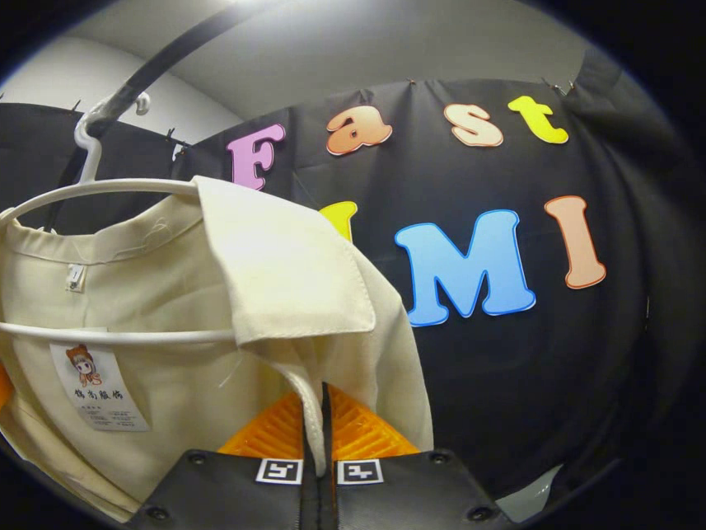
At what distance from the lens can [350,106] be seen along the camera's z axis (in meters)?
0.828

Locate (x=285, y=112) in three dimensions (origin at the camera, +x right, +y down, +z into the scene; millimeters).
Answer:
(-255, -725, 904)

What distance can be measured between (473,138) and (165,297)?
0.873 metres

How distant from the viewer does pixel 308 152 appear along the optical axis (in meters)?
0.816

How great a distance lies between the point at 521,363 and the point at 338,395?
0.610 meters

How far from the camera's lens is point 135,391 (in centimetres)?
10.1

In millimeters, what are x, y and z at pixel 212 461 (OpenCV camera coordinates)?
(-42, 72, 53)

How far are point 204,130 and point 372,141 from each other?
192.5 centimetres

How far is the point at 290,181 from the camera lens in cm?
80.4

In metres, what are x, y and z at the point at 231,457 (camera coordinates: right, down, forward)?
(-0.037, 0.072, 0.058)

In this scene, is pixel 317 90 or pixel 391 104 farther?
pixel 317 90

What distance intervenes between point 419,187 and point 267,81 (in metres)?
2.174

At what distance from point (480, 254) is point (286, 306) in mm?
609

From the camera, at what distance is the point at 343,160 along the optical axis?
0.771 meters

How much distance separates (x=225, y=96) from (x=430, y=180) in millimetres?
2413

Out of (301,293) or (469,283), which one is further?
(469,283)

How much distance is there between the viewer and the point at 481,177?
64.0cm

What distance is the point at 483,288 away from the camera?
0.578 meters

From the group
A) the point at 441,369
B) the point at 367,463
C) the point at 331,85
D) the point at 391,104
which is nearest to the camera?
the point at 367,463

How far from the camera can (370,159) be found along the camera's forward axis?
2.447 ft

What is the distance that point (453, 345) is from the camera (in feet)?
1.853

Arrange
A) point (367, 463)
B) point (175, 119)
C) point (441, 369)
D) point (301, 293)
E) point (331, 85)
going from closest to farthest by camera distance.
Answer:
point (367, 463) → point (301, 293) → point (441, 369) → point (175, 119) → point (331, 85)

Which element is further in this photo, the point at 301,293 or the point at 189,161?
the point at 189,161
